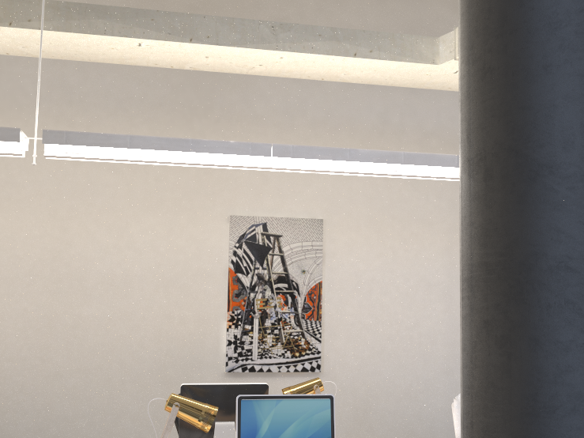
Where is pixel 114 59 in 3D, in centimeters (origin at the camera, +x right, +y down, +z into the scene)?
(-106, -96, 428)

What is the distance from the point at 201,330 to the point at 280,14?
258 centimetres

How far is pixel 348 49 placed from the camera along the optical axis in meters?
4.13

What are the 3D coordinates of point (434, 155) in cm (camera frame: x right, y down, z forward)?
(81, -36, 398)

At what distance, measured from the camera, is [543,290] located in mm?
1044

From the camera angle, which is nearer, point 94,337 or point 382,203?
point 94,337

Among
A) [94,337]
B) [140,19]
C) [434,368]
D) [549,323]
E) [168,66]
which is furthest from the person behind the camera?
[434,368]

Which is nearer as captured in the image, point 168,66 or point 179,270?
point 168,66

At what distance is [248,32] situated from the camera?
13.3 feet

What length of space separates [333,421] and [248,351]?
195 centimetres

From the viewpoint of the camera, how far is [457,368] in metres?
5.57

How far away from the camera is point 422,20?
232 inches

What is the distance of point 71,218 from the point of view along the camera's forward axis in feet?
17.2

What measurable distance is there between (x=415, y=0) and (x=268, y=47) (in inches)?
92.5

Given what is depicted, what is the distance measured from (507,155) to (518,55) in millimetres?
161

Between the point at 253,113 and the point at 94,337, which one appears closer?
the point at 94,337

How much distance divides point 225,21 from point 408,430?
3.38 metres

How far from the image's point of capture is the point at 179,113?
5.47 m

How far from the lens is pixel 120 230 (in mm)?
5285

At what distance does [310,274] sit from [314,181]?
0.75 metres

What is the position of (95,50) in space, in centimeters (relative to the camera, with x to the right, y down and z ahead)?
(-113, -97, 412)

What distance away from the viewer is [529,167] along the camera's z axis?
3.55ft

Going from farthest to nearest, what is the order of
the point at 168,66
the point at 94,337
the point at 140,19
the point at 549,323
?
the point at 94,337, the point at 168,66, the point at 140,19, the point at 549,323
